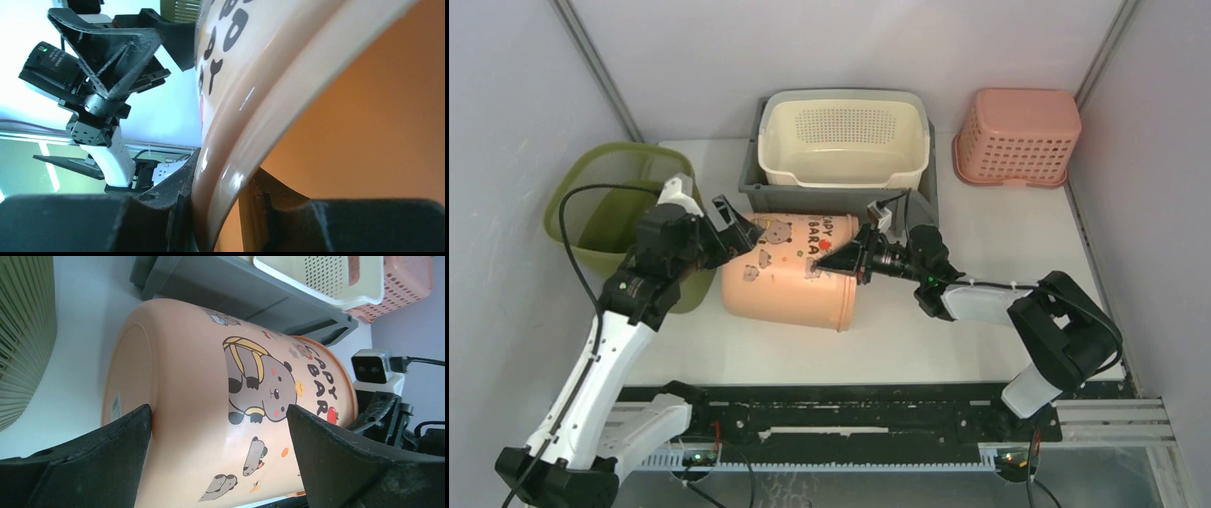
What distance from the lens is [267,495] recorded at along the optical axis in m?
0.20

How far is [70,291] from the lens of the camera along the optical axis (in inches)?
12.78

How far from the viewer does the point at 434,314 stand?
0.68 m

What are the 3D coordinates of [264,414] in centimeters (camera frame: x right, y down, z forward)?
(3.0, 2.3, 16.8)

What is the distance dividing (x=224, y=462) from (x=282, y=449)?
5.3 centimetres

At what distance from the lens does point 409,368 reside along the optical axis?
2.374 ft

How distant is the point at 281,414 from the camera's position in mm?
178

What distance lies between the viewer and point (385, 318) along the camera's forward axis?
792 millimetres

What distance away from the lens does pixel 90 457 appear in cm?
7.7

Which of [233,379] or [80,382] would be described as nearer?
[233,379]

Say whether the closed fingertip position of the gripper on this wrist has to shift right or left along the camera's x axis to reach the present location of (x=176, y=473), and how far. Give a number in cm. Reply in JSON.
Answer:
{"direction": "left", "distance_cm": 2.8}

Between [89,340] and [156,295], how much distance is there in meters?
0.13

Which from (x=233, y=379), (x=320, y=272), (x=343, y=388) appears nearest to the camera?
(x=233, y=379)

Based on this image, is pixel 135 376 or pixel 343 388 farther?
pixel 343 388

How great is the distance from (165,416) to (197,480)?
4.8 centimetres

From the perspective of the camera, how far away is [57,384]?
12.06 inches

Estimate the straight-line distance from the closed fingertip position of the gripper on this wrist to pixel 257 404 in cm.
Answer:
3.2

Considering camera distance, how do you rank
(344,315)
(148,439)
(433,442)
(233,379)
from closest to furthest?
1. (148,439)
2. (233,379)
3. (433,442)
4. (344,315)

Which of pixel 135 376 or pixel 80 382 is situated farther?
pixel 80 382

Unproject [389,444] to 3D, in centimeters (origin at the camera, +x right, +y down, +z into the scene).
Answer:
(19.3, 7.1, 26.0)

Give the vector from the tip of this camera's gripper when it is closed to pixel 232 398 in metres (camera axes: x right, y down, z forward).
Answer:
(0.007, -0.007, 0.007)

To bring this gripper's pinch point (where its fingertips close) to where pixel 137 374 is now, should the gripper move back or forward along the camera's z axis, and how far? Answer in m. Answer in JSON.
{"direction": "forward", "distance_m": 0.023}

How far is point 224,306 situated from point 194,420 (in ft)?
1.04

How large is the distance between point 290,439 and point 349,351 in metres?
0.64

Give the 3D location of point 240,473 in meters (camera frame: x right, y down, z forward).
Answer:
(0.012, 0.065, 0.164)

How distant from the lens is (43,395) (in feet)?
0.98

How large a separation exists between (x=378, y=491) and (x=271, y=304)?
0.36m
